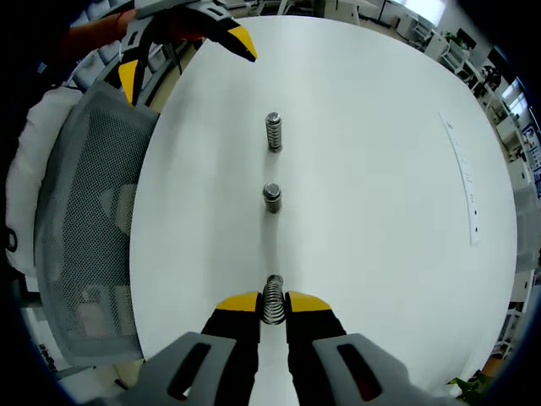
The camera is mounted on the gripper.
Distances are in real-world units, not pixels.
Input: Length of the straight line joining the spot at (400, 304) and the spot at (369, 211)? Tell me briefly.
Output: My estimate is 134 mm.
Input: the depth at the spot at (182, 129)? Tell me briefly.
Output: Estimated at 229 mm.
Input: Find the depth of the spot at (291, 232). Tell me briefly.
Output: The depth is 191 mm.
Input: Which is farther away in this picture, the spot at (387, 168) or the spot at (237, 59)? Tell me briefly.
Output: The spot at (237, 59) is the farther one.
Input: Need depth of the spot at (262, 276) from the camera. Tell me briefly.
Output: About 183 mm from the camera.
